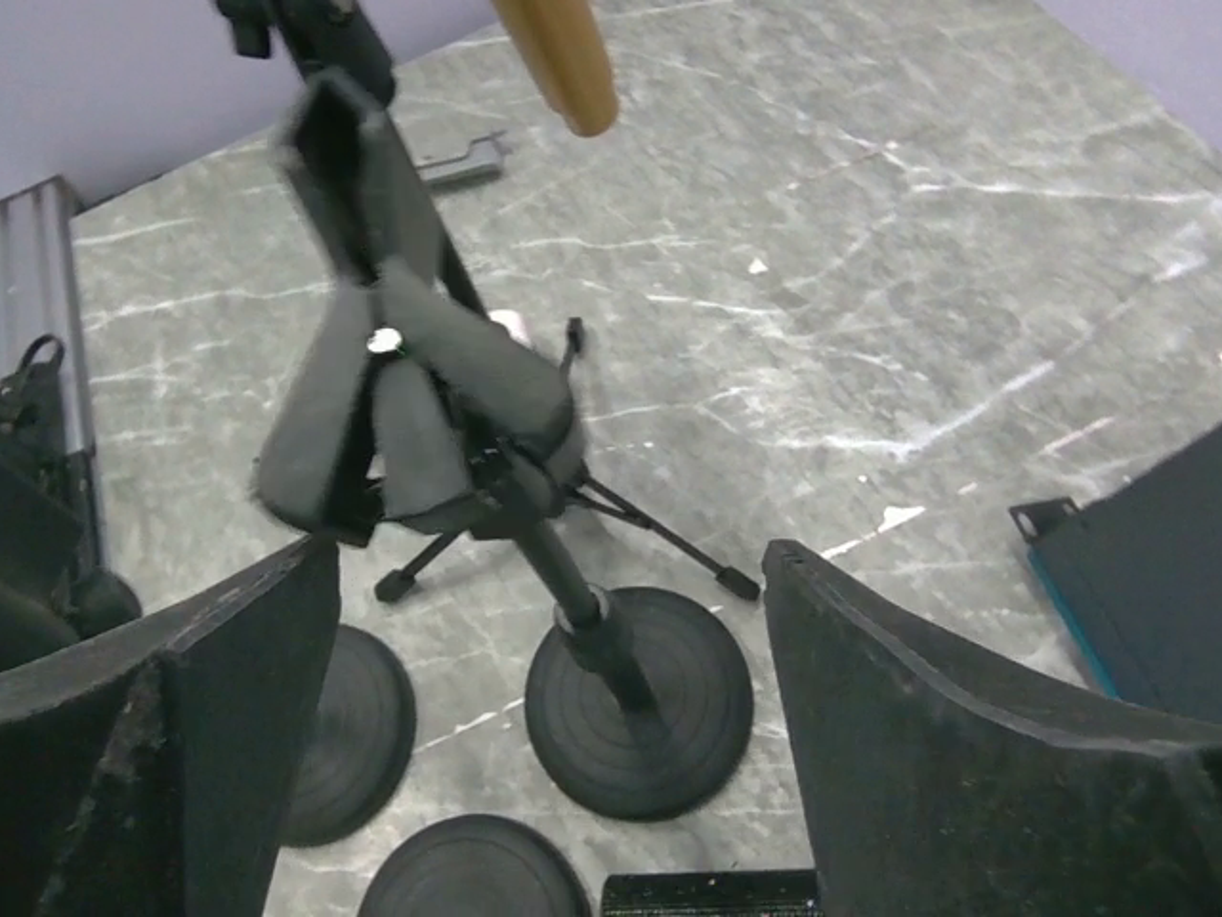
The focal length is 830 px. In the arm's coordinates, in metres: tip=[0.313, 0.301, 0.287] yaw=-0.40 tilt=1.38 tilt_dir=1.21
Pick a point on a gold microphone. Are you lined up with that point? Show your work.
Gold microphone: pixel (579, 104)
Spot straight below the gripper: (548, 558)
Gap right in the image ≈ -0.012 m (as if seen from straight overhead; perspective puts the point's pixel right of the landing spot)
Gap up in the image ≈ 0.228 m
Image right, in the arm's axes = (cos(yaw), sin(yaw)) = (cos(-0.40), sin(-0.40)) = (0.921, -0.389)
Image up, in the arm's axes = (-sin(yaw), cos(yaw)) = (0.389, 0.921)
Move = gap right · image right + gap up · image up = -0.012 · (0.921, -0.389) + 0.228 · (0.389, 0.921) = (0.078, 0.215) m
Target = tip + move = (0.313, 0.301) + (0.078, 0.215) = (0.391, 0.516) m
Length of the move = √(0.078² + 0.215²) = 0.229 m
Lined up (within 0.02 m)? 0.229 ≥ 0.02, so no
